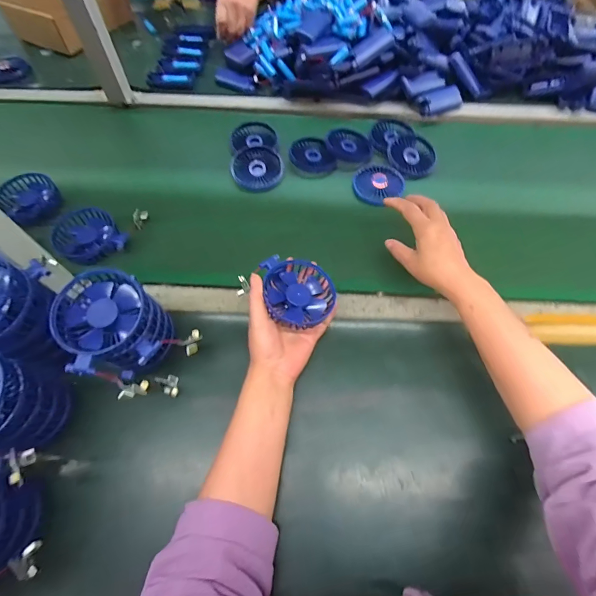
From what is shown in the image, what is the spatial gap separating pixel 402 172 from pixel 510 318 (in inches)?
12.94

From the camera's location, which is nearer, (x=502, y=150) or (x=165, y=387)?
(x=165, y=387)

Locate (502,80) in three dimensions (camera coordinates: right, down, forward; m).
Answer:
(0.389, -0.414, 0.671)

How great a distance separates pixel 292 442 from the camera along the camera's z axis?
404 millimetres

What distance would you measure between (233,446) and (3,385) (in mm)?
222

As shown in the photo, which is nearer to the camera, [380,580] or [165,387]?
[380,580]

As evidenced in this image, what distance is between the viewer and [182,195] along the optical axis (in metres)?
0.590

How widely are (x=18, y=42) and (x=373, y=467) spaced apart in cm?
109.5

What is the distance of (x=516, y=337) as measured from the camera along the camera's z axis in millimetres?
374

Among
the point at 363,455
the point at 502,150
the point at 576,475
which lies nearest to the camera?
the point at 576,475

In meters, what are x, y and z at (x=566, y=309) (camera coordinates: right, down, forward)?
(0.369, 0.016, 0.485)

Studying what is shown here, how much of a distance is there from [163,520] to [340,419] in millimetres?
264

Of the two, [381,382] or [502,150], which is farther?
[502,150]

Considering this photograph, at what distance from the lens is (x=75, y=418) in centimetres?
41.5

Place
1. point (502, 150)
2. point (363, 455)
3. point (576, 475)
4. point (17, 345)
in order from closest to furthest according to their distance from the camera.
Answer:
point (576, 475) < point (17, 345) < point (363, 455) < point (502, 150)

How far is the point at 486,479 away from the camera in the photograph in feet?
1.296

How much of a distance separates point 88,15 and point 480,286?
707mm

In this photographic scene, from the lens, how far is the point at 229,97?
2.294ft

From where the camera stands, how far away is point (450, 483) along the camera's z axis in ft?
1.304

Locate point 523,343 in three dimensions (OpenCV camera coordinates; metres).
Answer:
(0.237, 0.048, 0.371)

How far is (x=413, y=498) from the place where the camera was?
0.391 metres

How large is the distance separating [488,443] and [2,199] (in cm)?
76.0

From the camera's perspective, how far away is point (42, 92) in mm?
713
